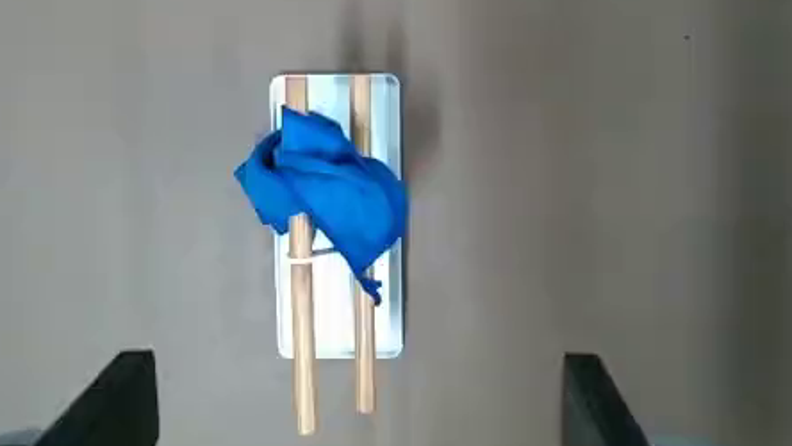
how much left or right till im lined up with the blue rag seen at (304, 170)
My estimate is 2.2 inches left.

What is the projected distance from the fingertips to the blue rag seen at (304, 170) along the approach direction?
About 11.0 inches, forward only.

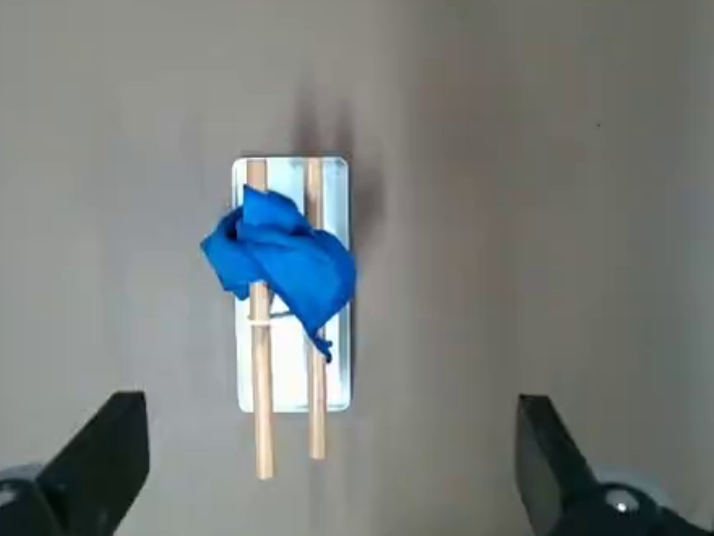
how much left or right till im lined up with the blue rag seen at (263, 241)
My estimate is 2.8 inches left.

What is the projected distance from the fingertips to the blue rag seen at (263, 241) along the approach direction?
About 11.3 inches, forward only.

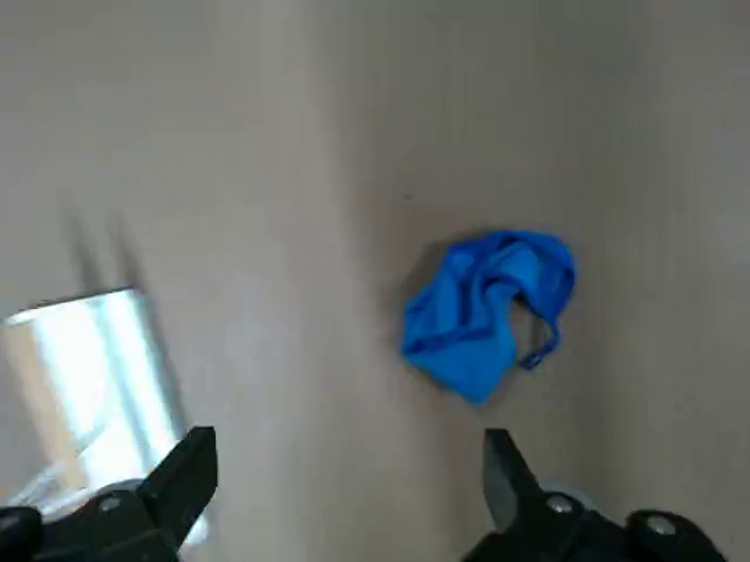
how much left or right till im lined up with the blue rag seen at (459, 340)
My estimate is 2.8 inches right.

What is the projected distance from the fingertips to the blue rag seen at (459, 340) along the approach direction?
About 8.4 inches, forward only.

